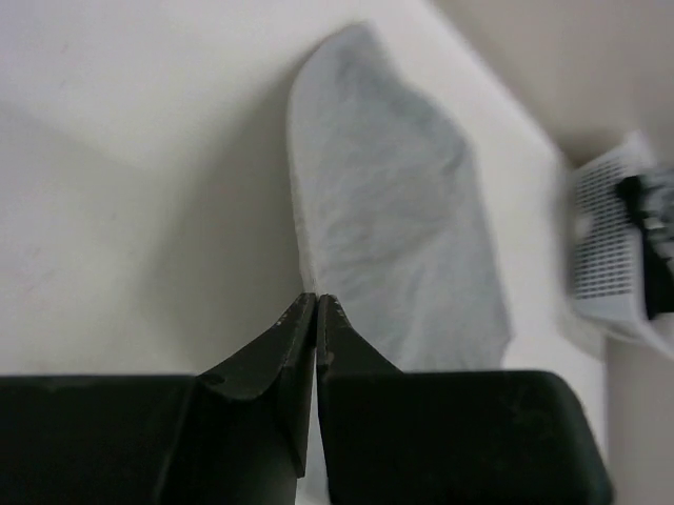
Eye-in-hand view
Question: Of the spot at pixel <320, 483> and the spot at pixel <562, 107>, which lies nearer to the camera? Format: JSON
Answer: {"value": "spot at pixel <320, 483>"}

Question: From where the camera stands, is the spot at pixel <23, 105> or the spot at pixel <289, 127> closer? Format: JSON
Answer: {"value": "spot at pixel <23, 105>"}

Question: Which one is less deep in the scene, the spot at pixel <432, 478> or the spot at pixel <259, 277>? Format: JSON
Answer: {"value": "spot at pixel <432, 478>"}

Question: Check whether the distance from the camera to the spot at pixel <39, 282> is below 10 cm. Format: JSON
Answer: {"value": false}

